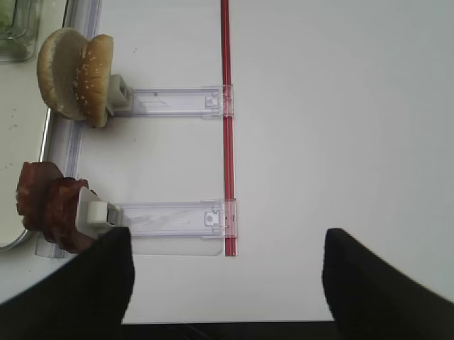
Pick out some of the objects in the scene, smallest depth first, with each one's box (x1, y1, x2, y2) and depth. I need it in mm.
- sesame burger bun: [74, 35, 114, 128], 307 mm
- sesame burger bun: [37, 28, 89, 120], 310 mm
- red strip: [221, 0, 237, 256], 336 mm
- clear plastic container: [0, 0, 41, 62], 379 mm

